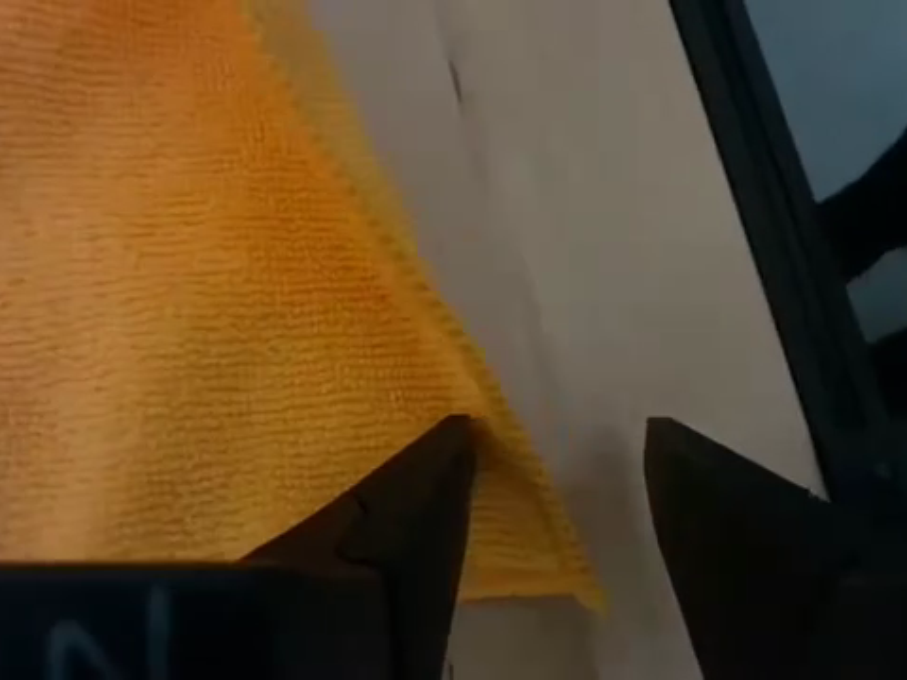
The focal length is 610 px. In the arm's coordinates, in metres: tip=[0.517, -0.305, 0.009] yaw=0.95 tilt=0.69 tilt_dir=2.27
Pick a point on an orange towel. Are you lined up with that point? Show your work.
Orange towel: pixel (188, 346)
Going straight down, the gripper lands at: (560, 457)
Gap right in the picture ~ -0.066 m
Gap up in the picture ~ 0.015 m
Picture right, in the arm's axes = (cos(yaw), sin(yaw)) = (cos(0.95), sin(0.95)) = (0.582, 0.813)
Picture up, in the arm's axes = (-sin(yaw), cos(yaw)) = (-0.813, 0.582)
Move = gap right * picture right + gap up * picture up = -0.066 * (0.582, 0.813) + 0.015 * (-0.813, 0.582) = (-0.051, -0.045) m
New position = tip + move = (0.517, -0.305) + (-0.051, -0.045) = (0.466, -0.350) m
Length of the move = sqrt((-0.051)**2 + (-0.045)**2) = 0.068 m
Lined up (within 0.02 m)? 0.068 >= 0.02, so no
